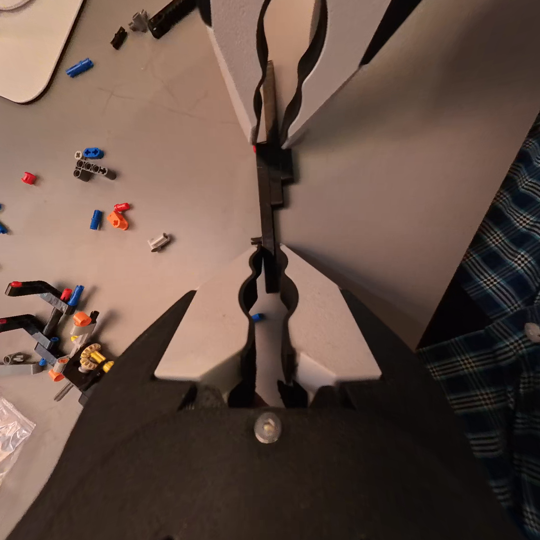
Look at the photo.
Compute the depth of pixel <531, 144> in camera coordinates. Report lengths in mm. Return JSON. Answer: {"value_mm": 161}
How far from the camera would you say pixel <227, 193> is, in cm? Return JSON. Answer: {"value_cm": 16.4}
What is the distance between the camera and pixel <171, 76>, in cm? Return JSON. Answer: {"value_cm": 17.8}
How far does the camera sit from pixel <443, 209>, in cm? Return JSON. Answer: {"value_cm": 13.7}
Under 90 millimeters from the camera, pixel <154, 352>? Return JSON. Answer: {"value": true}
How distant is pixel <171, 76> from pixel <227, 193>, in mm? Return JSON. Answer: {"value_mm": 108}
